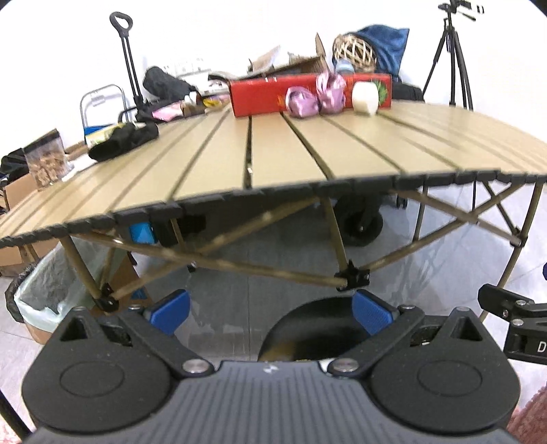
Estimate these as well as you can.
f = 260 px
Checking: how far is the surface at column 192, row 65 from my camera right now?
A: 101 cm
B: 47 cm
A
Tell me whether the surface at column 54, row 222 is closer to the camera than the surface at column 367, row 316.
A: Yes
B: No
B
What's the distance to the surface at column 235, row 349 from the camera position?
A: 60 cm
B: 129 cm
A
Is the surface at column 236, row 99 more in the foreground than the surface at column 176, row 394?
A: No
B: Yes
A
What is the distance between the camera and the surface at column 373, row 42?
A: 82 cm
B: 123 cm
C: 185 cm
A
Give me the direct distance from the surface at column 192, row 65 to the surface at column 367, row 316.
A: 129 cm
B: 181 cm
C: 254 cm
A
